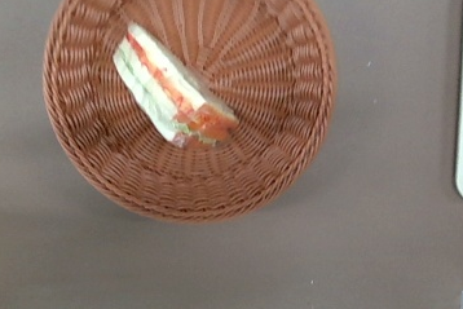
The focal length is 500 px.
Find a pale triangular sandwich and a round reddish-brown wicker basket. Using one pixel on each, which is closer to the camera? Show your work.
Pale triangular sandwich: pixel (168, 87), depth ≈ 45.4 cm
Round reddish-brown wicker basket: pixel (82, 120), depth ≈ 53.4 cm
Depths: 45.4 < 53.4
Answer: pale triangular sandwich
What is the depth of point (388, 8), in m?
0.541
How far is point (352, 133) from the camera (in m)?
0.580
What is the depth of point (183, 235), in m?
0.610
